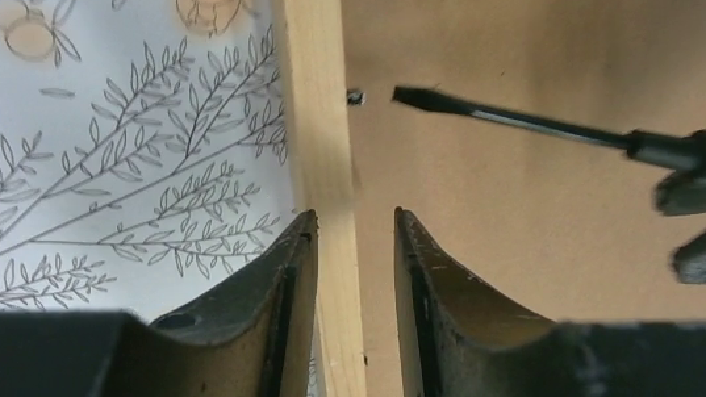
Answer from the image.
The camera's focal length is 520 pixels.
### how far left-right is the light wooden strip at (314, 38) relative to the hand
10 millimeters to the left

### What's the forward offset of the light wooden strip at (314, 38) from the fingertips along the tool axis?
(A) 57 millimeters (B) 29 millimeters (C) 114 millimeters
(B)

